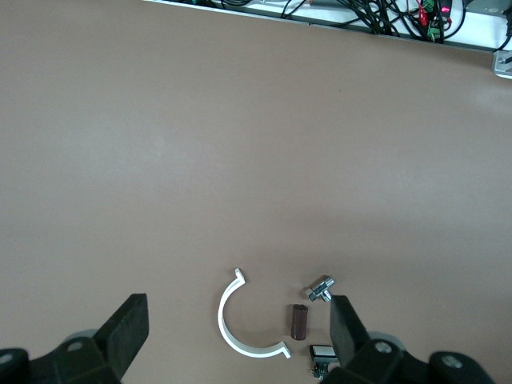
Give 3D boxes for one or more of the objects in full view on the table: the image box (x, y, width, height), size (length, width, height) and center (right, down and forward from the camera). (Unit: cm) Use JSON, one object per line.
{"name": "dark brown cylinder", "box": [291, 304, 17, 37], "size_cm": [6.3, 2.7, 2.4], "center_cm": [8.5, 25.3, 60.4]}

